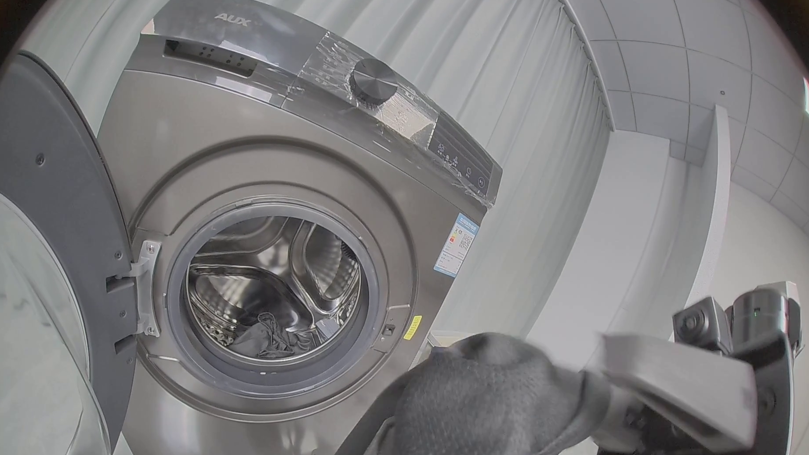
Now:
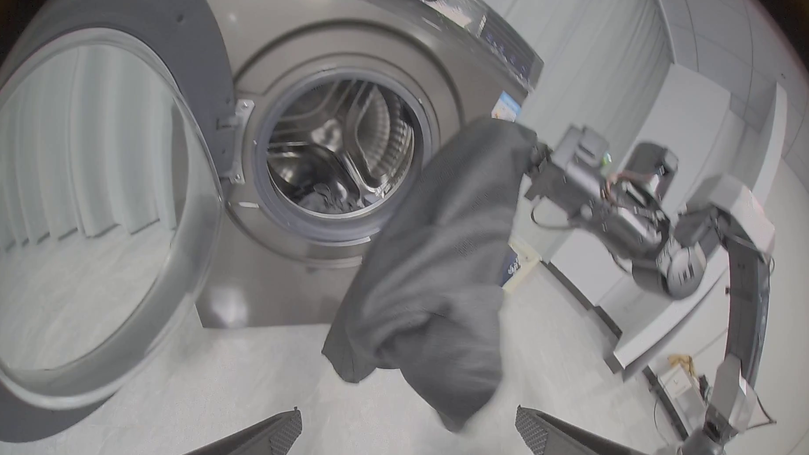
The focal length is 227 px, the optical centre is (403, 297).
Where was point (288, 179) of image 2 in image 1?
[234, 301]
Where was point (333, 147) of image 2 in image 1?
[280, 269]
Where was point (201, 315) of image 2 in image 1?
[136, 454]
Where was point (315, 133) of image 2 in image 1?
[261, 254]
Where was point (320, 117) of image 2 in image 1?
[264, 237]
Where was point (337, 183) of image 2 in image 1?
[287, 305]
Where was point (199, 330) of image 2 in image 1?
out of view
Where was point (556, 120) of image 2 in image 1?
[512, 215]
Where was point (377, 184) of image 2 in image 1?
[330, 307]
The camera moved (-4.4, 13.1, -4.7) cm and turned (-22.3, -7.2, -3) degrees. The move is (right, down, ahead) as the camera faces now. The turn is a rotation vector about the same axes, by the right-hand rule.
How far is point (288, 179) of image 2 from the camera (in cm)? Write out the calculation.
Match in image 1: (234, 301)
Lens distortion: too large to triangulate
Depth ≈ 58.7 cm
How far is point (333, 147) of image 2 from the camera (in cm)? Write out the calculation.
Match in image 1: (280, 269)
Lens distortion: too large to triangulate
Depth ≈ 55.7 cm
